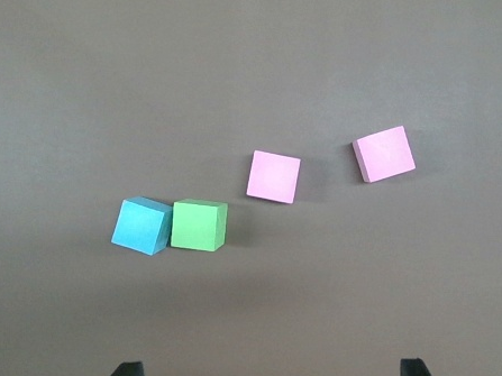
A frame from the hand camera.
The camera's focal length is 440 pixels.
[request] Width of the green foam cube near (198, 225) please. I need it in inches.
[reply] 2.9 in
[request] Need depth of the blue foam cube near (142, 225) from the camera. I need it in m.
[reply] 0.577 m
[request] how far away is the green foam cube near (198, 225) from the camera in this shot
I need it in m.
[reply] 0.572 m
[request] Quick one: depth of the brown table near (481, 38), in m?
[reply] 0.605 m
